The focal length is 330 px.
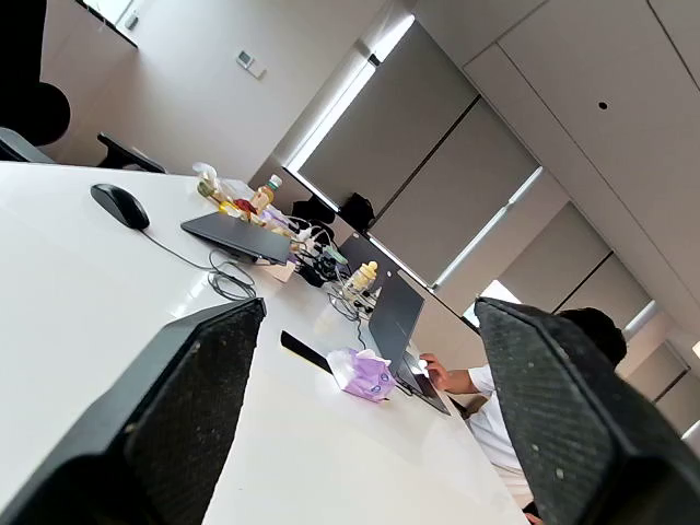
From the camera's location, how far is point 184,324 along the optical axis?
2.85 inches

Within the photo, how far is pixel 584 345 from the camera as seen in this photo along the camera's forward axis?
0.06 m

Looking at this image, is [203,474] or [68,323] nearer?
[203,474]

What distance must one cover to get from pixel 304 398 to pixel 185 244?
39.5 centimetres

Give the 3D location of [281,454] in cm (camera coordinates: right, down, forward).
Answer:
(-9.2, 19.4, 37.8)

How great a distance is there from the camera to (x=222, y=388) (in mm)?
76

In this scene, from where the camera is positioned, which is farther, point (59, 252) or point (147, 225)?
point (147, 225)

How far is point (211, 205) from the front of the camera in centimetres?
105.0

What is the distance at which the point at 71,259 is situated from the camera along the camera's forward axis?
0.39 metres

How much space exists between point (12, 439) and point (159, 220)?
21.26 inches

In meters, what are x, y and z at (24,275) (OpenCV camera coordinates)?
(-0.332, -0.009, 0.324)

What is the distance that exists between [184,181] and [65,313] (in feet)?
2.79

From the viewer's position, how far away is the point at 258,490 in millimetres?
317

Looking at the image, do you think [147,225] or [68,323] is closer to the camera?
[68,323]

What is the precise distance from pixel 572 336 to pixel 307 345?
64.6 cm

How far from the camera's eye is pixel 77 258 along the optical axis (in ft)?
1.31

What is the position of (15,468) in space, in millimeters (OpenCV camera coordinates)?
(-213, 114, 199)

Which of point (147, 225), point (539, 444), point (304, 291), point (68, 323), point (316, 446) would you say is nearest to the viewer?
point (539, 444)

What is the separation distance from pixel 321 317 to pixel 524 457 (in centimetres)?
83.2

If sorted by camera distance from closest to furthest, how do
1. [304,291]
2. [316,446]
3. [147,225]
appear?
1. [316,446]
2. [147,225]
3. [304,291]

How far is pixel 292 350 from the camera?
2.004 feet

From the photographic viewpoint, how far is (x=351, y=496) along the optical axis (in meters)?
0.41

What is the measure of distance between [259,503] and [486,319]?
31.6cm
